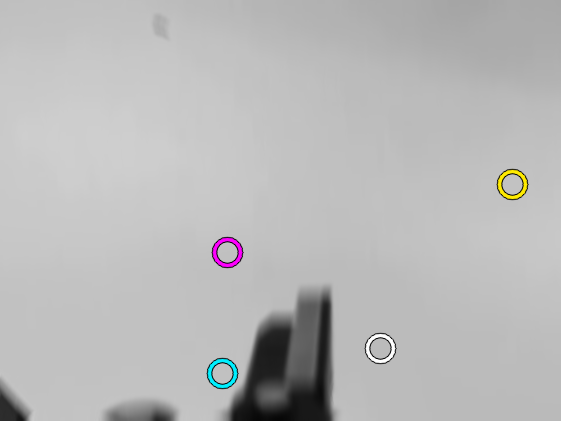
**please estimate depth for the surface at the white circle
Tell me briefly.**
About 45.1cm.

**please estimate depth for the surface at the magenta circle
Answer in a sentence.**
It's about 44.6cm away.

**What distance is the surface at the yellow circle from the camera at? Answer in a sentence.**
It's roughly 35.2cm from the lens.

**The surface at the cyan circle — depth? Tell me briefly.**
Approximately 51.9cm.

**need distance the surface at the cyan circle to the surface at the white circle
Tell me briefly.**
Approximately 11.8cm.

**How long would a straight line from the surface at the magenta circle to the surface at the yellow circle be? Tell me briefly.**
approx 16.5cm

